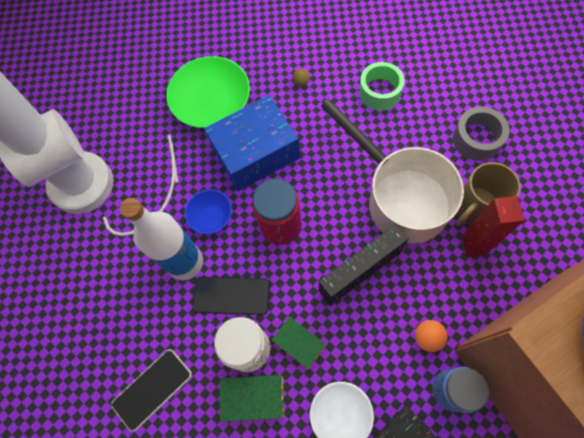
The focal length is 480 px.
nearest to cam (the sponge located at 251,398|the spot at 189,78):
the sponge located at 251,398
estimated depth of the box located at 493,226:
0.80 m
distant one of the spot at 175,23, the spot at 27,378:
the spot at 175,23
est. distance the sponge located at 251,398 to the box located at 493,226:
0.51 m
the ball located at 431,335 z-depth:
0.85 m
further back: the spot at 225,391 or the spot at 218,227:
the spot at 218,227
range to the spot at 84,196:
1.01 m
